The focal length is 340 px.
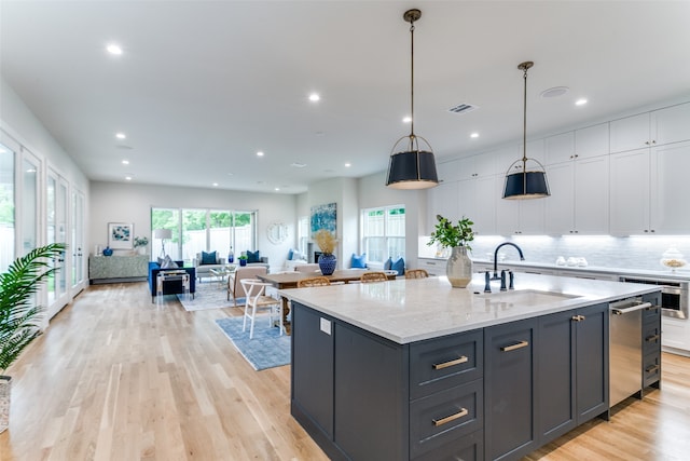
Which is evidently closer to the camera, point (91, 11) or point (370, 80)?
point (91, 11)

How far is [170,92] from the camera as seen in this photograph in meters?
3.68

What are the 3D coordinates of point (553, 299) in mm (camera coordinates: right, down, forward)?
(1495, 494, 2469)

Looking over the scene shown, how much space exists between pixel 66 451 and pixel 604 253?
19.8 ft

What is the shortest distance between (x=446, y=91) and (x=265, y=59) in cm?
189

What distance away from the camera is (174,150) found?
6.23 metres

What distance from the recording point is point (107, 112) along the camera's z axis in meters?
4.31

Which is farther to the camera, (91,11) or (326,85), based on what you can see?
(326,85)

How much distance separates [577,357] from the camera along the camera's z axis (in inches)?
87.7

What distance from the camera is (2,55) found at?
9.77ft

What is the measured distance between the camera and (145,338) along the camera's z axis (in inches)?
177

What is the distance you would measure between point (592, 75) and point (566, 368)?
279cm

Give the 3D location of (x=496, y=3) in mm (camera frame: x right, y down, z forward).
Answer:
(1000, -1495, 2275)

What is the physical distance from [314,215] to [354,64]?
280 inches

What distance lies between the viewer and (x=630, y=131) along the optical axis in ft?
14.0

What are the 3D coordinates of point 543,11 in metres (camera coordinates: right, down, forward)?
(1.36, -1.50, 2.36)

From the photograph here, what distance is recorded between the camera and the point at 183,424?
2.46 meters

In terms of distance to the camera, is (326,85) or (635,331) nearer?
(635,331)

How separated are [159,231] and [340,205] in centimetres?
509

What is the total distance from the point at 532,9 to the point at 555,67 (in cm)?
103

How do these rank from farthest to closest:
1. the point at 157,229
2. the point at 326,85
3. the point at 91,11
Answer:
1. the point at 157,229
2. the point at 326,85
3. the point at 91,11

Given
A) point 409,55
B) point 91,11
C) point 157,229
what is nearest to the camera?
point 91,11

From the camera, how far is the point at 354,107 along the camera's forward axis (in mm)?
4137
